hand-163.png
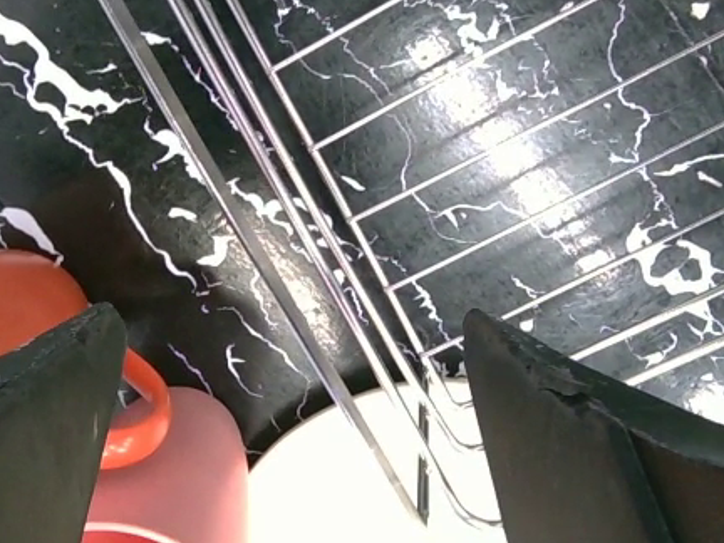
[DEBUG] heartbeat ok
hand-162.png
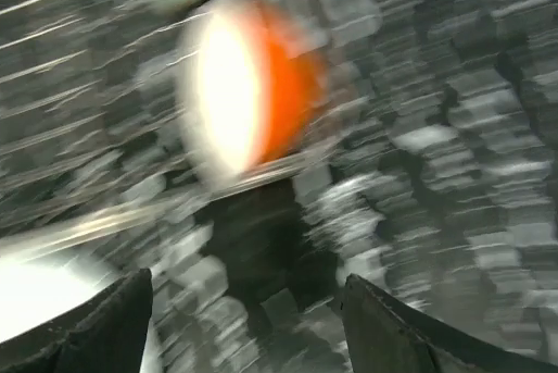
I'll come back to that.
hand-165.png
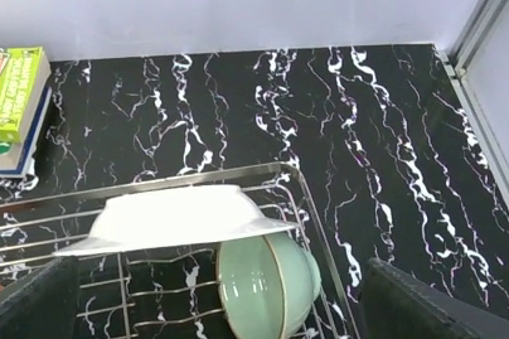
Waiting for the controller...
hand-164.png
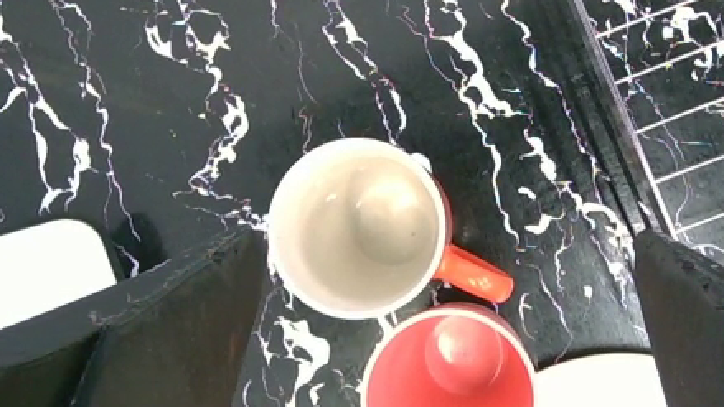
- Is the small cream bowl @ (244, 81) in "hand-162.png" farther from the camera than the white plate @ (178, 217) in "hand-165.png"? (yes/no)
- no
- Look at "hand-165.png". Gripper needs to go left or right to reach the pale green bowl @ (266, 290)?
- right
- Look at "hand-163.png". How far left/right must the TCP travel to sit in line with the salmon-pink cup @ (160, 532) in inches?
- left: 1.5 inches
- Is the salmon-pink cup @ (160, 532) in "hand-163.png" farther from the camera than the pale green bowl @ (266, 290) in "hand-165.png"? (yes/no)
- no
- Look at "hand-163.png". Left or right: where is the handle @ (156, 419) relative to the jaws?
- left
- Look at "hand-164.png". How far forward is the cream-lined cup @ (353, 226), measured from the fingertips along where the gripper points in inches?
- 5.4 inches
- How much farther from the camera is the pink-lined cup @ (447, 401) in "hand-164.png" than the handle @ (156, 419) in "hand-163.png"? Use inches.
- 6.3 inches
